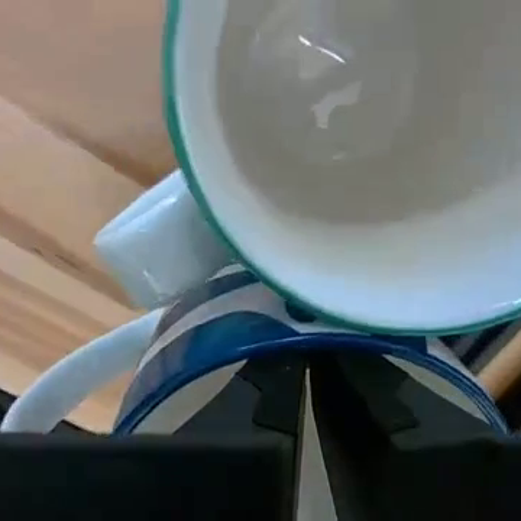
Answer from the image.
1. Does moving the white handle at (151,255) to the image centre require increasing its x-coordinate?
yes
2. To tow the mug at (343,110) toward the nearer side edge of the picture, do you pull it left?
no
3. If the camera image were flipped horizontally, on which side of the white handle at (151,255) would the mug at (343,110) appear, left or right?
left
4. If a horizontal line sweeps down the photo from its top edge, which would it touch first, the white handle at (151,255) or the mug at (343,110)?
the mug
